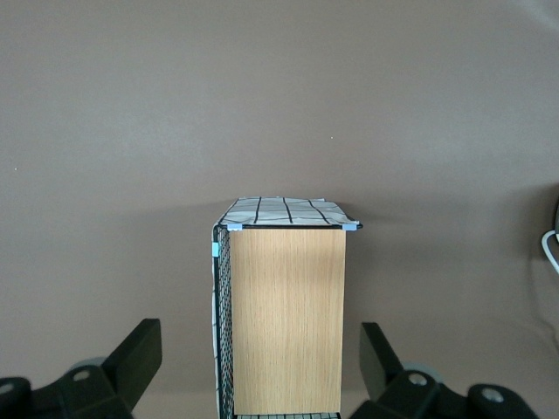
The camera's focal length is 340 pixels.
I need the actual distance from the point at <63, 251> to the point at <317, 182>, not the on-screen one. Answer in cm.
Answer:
43.9 centimetres
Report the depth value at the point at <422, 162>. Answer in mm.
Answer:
555 millimetres
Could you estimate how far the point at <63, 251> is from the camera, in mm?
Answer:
562 millimetres
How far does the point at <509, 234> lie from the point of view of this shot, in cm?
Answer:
57.4 centimetres
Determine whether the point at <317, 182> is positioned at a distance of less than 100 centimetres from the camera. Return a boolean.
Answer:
True
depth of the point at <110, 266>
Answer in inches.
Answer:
22.3 inches
